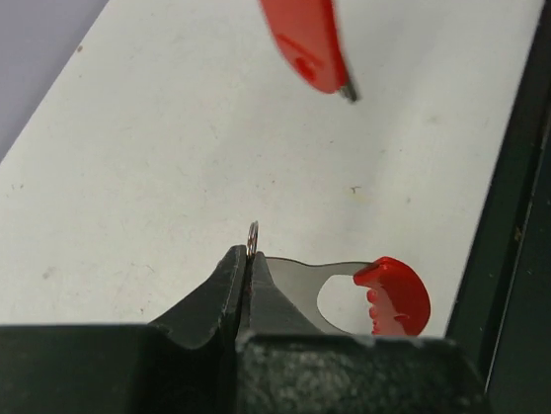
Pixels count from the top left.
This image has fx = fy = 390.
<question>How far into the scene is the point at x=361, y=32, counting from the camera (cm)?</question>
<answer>Close to 44.8 cm.</answer>
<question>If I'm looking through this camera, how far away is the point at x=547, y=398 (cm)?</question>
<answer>Somewhere near 25.2 cm.</answer>
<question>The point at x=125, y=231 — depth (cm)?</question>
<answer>The camera is 45.3 cm from the point at x=125, y=231.</answer>
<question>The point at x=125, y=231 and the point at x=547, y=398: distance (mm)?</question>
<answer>Close to 416 mm.</answer>
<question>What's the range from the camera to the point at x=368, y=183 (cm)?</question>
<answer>About 36.4 cm from the camera.</answer>
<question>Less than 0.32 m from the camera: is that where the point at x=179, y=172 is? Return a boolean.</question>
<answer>False</answer>
